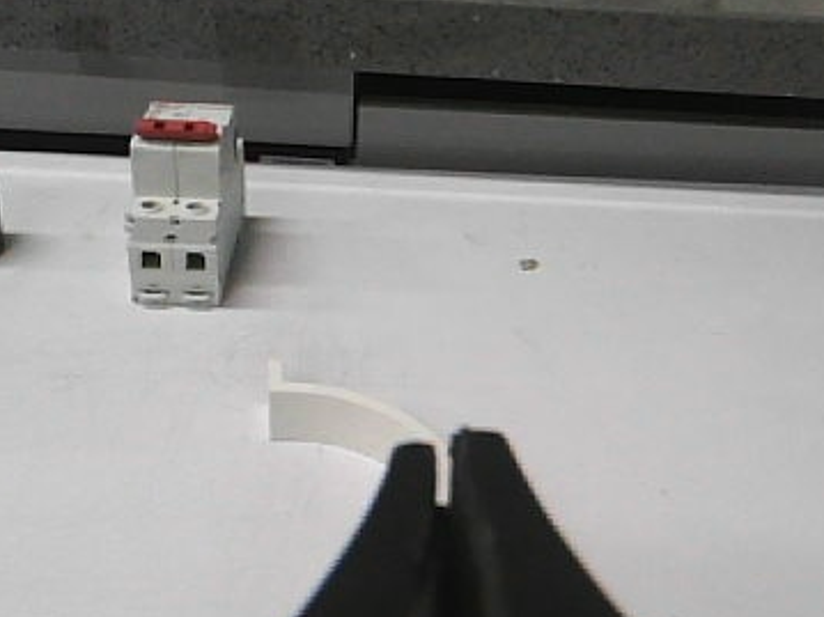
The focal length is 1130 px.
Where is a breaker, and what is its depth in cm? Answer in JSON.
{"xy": [187, 209], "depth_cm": 45.0}
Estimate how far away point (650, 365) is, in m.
0.45
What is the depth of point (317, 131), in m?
0.58
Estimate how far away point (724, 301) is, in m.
0.50
